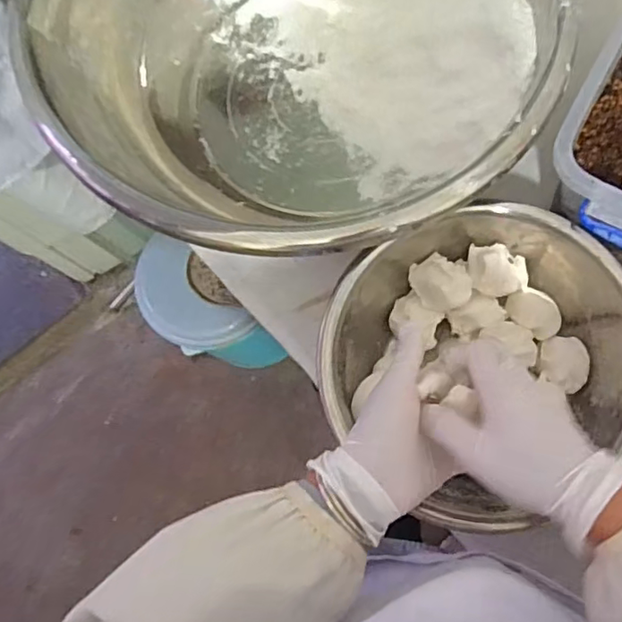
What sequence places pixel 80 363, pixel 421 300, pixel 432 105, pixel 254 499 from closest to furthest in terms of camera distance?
pixel 254 499
pixel 421 300
pixel 432 105
pixel 80 363

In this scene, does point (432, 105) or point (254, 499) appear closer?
point (254, 499)

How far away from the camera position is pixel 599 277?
1.535ft

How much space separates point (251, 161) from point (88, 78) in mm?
162

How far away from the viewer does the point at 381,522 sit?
1.109 feet

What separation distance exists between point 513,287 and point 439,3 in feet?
1.023

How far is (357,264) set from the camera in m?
0.494

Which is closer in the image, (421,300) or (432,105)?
(421,300)

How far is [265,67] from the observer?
702 millimetres

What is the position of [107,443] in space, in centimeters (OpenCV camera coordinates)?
(-42.6, 30.1, 142.3)

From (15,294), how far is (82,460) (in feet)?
1.364

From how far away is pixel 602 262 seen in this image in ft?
1.482

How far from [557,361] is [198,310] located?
28.93 inches

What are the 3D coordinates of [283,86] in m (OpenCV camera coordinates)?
(-0.020, -0.255, 0.690)

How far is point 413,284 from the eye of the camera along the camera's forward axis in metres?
0.537

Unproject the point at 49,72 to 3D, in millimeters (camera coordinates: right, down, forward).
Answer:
(-213, -205, 573)

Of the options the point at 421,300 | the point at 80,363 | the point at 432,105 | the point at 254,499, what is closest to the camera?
the point at 254,499

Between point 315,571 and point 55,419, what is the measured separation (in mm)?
1272

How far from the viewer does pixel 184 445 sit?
1351 millimetres

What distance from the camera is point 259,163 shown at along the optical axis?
26.13 inches

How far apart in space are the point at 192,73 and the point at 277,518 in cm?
55.3

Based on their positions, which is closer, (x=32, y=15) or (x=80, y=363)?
(x=32, y=15)

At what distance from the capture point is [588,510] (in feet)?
0.958
